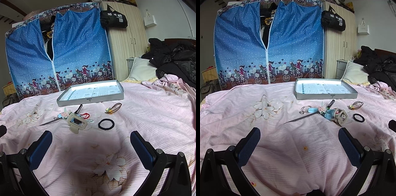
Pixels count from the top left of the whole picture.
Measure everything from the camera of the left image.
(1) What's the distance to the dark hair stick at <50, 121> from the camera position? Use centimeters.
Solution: 34.8 cm.
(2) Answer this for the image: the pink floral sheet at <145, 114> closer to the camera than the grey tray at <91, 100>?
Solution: Yes.
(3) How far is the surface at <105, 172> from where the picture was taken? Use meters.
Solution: 0.140 m.
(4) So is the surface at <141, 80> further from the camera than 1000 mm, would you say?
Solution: No.
